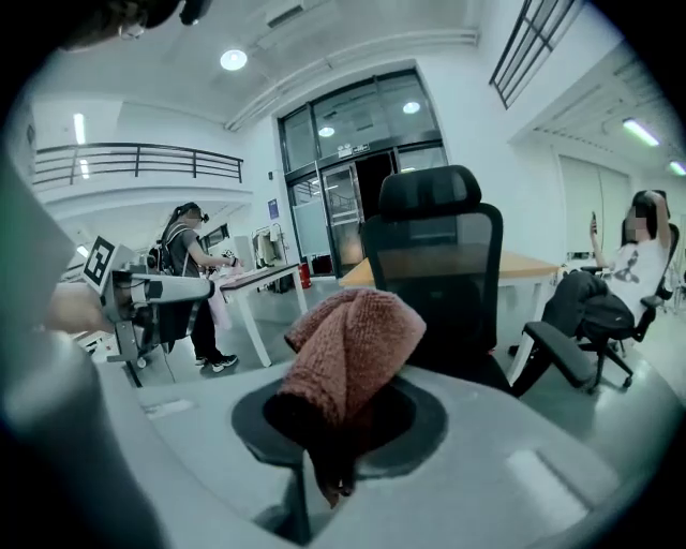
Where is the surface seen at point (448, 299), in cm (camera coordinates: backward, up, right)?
(-49.4, -7.4, 35.2)

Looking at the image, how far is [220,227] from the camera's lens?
464.9 cm

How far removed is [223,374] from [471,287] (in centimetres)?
186.2

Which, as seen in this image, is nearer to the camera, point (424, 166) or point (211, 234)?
point (424, 166)

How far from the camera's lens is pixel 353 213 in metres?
3.122

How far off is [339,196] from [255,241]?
210.1 centimetres

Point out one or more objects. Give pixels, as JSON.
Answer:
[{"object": "seated person", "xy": [627, 279]}]

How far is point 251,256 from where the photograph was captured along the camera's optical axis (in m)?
4.005

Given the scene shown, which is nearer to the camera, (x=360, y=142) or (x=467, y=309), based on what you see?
(x=467, y=309)

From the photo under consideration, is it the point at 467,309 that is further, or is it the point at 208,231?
the point at 208,231

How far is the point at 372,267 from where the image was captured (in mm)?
587

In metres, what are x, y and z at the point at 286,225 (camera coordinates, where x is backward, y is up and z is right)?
(-3.413, 1.159, -1.290)

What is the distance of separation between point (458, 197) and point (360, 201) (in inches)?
112.48

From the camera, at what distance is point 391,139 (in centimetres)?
241.8

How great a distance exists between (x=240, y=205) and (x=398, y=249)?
4.539 meters

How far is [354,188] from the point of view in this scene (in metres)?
2.956

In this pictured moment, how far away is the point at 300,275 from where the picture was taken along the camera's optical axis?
3.261 m

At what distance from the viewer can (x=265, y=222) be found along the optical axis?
3.565 meters
